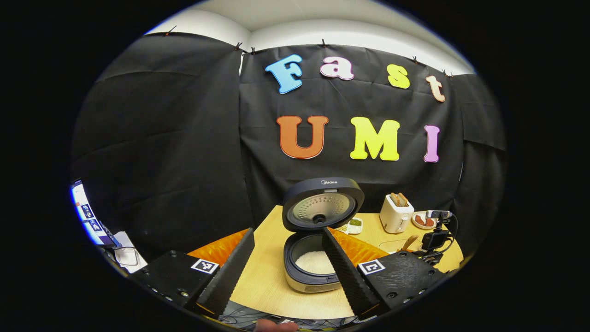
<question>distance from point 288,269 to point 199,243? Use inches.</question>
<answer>about 28.4 inches</answer>
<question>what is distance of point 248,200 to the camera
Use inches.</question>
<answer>about 40.5 inches</answer>
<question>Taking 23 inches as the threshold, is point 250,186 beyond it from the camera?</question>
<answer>yes</answer>
